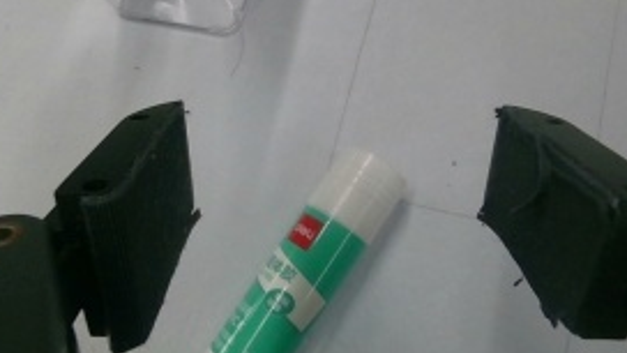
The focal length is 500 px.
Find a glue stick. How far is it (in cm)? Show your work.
Position in the image: (296, 287)
Endpoints: (265, 265), (324, 306)
Span in the image = sqrt((324 - 265)**2 + (306 - 265)**2) = 72 px
Real span ~ 2.3 cm
Depth = focal length * real span / span in the image = 500 * 2.3 / 72 = 16.0 cm
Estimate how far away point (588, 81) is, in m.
0.184
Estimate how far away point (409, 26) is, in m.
0.201
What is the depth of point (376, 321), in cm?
17.2
